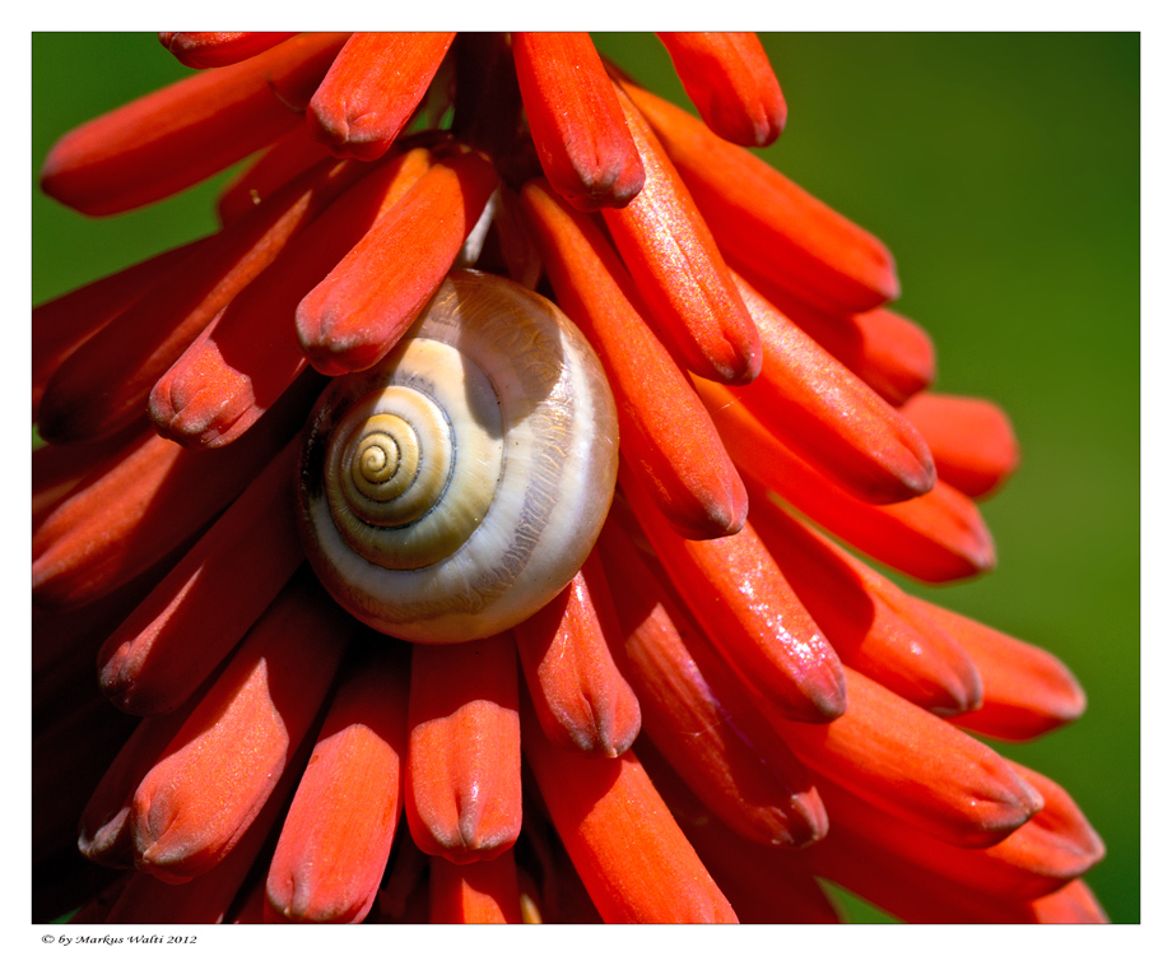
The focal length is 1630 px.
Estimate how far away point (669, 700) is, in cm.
7.9
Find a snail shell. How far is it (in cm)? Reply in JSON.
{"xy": [461, 468], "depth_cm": 7.2}
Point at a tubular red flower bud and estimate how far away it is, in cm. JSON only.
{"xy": [638, 376], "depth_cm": 7.5}
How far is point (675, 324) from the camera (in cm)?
7.5
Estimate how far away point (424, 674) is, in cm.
7.6
